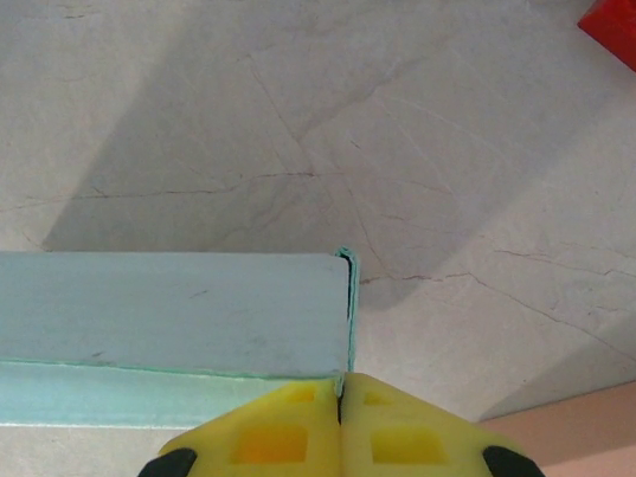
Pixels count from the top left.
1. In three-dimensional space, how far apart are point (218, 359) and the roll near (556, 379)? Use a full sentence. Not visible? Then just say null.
null
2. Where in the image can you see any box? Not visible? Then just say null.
(159, 311)
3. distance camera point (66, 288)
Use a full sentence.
Looking through the camera, point (66, 288) is about 10.8 centimeters away.
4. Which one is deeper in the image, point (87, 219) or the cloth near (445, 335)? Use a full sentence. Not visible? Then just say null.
null
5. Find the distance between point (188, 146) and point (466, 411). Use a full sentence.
Point (188, 146) and point (466, 411) are 17.6 centimeters apart.
